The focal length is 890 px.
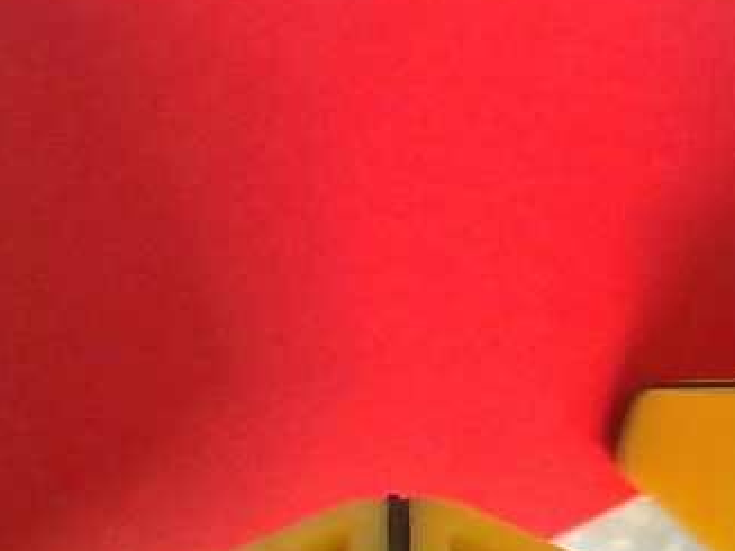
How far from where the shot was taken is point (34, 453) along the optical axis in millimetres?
102

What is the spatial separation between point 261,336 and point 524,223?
48 millimetres

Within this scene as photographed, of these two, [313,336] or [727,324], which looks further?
[727,324]

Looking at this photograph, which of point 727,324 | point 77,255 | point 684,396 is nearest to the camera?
point 77,255

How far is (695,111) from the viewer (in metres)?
0.161

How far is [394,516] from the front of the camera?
8.7 cm

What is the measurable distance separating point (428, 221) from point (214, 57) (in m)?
0.040

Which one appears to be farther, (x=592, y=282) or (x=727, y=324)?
(x=727, y=324)

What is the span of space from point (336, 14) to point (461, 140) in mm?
28

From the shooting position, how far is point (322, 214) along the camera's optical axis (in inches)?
4.67

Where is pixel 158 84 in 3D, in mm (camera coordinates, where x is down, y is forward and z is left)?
(-23, 104, 25)

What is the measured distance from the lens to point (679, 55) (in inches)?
6.17

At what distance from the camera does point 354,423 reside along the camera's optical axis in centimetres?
12.6

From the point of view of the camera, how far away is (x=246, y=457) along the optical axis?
117 millimetres

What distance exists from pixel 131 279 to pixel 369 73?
0.140ft

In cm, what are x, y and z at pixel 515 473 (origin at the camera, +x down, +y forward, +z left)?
(3.2, 14.6, -2.4)

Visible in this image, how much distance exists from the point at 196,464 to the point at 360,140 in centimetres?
4.8

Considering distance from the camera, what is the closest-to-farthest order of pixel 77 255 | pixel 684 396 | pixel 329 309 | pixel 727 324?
1. pixel 77 255
2. pixel 329 309
3. pixel 684 396
4. pixel 727 324

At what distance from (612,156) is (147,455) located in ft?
0.296

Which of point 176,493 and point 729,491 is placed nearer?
point 176,493

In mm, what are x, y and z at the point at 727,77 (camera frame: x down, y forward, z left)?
(-38, 165, -69)

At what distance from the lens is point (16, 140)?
0.315 feet

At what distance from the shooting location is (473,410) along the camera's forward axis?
5.46 inches
